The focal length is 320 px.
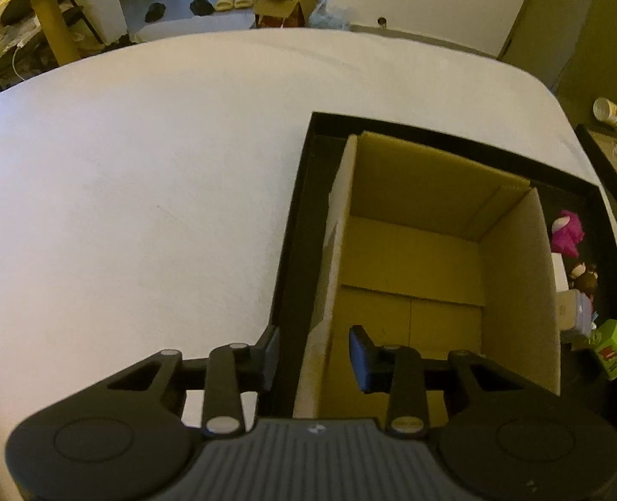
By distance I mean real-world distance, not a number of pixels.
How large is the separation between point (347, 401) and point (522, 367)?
5.25 inches

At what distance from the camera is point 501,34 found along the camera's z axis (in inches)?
42.32

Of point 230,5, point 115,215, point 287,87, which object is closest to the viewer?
point 115,215

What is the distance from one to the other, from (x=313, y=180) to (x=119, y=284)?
21.4 cm

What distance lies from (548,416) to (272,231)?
25.7 centimetres

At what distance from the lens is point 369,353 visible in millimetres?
104

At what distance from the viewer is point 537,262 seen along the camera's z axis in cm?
18.9

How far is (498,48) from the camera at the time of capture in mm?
1155

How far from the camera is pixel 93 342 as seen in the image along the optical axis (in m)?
0.232

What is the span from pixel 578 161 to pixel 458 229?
0.327m

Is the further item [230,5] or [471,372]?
[230,5]

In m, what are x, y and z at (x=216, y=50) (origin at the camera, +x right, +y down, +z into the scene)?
(-0.147, -0.318, 0.415)

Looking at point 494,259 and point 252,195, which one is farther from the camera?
point 252,195

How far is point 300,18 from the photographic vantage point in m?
1.103

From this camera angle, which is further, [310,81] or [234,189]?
[310,81]

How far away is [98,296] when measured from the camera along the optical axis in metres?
0.251

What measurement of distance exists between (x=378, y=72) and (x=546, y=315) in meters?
0.386

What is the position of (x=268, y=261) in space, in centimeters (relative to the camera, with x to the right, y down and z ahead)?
(-3.5, 0.9, 27.2)

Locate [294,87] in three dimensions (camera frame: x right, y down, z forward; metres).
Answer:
(-0.019, -0.214, 0.376)

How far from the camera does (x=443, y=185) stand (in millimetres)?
227

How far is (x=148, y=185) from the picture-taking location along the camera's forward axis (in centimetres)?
30.4

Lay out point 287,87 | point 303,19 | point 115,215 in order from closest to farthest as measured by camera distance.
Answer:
point 115,215 < point 287,87 < point 303,19

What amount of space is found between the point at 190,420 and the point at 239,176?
0.765 ft
